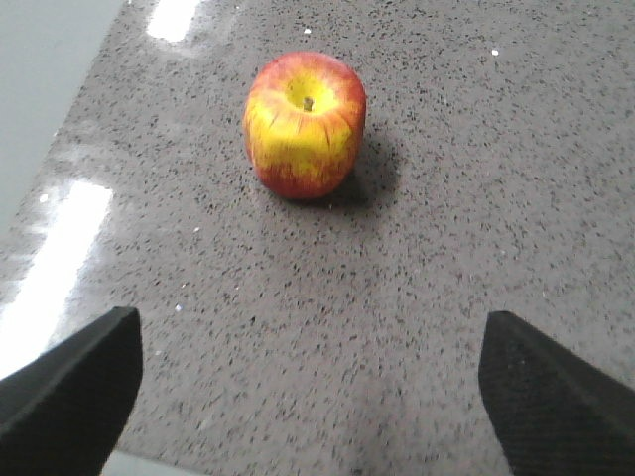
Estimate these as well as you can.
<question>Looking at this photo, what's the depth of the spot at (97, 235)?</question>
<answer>28.2cm</answer>
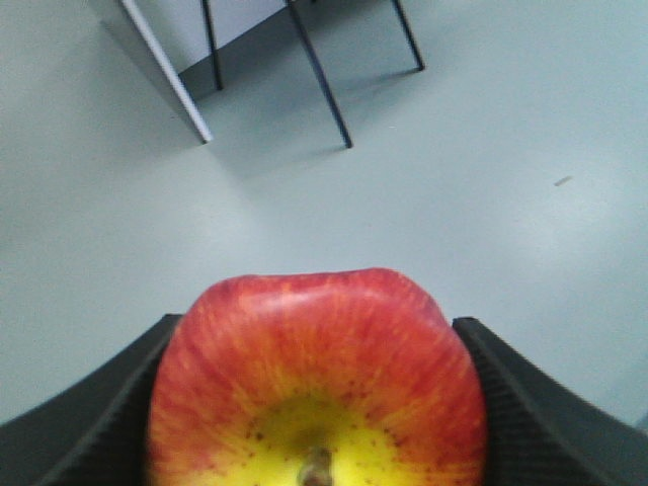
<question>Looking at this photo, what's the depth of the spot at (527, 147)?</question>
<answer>133.7cm</answer>
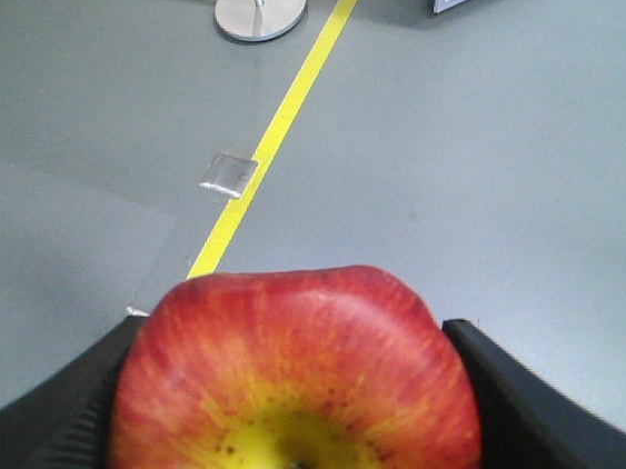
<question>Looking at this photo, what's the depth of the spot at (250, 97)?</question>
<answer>149.9cm</answer>
